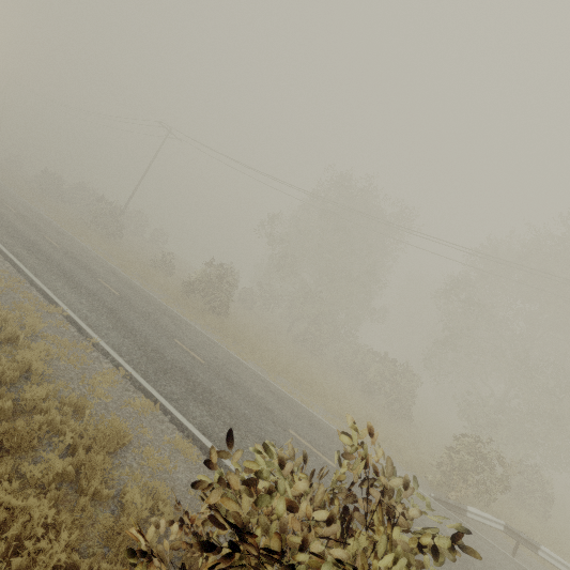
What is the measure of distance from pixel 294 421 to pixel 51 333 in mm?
8389

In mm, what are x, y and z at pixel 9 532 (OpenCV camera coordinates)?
(-3443, 3061, 4343)

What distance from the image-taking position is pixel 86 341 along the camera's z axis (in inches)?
409

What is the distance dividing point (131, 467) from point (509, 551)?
44.0 ft

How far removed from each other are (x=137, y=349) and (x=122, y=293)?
19.6 ft

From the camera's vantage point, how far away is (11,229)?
16.9 metres

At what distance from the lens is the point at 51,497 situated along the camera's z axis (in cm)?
529

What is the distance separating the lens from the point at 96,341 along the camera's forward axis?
10.6 meters

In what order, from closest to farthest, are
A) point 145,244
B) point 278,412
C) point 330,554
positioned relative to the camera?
point 330,554
point 278,412
point 145,244

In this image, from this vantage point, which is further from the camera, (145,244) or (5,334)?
(145,244)

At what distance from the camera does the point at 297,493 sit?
294cm

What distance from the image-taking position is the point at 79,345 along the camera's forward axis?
9.85m

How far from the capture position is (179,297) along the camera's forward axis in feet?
72.8

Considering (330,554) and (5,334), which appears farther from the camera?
(5,334)

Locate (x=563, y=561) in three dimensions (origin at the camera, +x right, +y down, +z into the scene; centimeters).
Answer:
(868, 863, 1167)

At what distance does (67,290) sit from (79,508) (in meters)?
10.4

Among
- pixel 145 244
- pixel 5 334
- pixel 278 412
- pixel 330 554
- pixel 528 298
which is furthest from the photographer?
pixel 145 244

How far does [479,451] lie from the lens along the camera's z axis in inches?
543

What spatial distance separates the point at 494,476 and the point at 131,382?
44.0ft

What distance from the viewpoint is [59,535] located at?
475cm

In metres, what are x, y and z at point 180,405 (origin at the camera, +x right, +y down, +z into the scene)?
(-2.90, 3.30, 9.55)

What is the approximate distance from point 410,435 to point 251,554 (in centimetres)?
2008

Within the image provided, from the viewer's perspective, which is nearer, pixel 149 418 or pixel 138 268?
pixel 149 418
